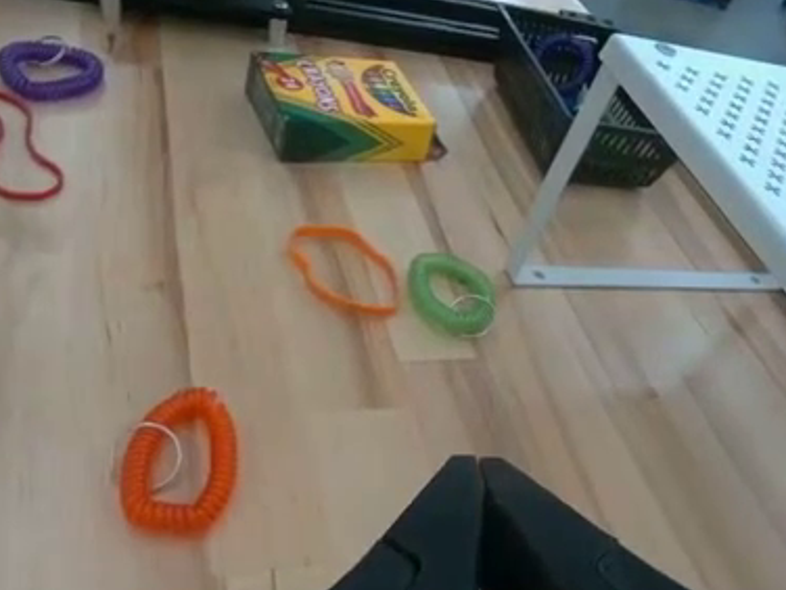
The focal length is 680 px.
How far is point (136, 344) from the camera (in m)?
0.282
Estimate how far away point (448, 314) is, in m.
0.336
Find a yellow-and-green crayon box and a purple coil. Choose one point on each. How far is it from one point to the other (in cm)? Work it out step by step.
Yellow-and-green crayon box: at (341, 111), depth ≈ 39.0 cm
Purple coil: at (32, 51), depth ≈ 37.8 cm
Offset in the image plane ≈ 17.6 cm
Depth offset = 39.0 - 37.8 = 1.2 cm
Distance = √(offset in the image plane² + depth offset²) = √(17.6² + 1.2²) = 17.6 cm
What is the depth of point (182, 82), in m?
0.411
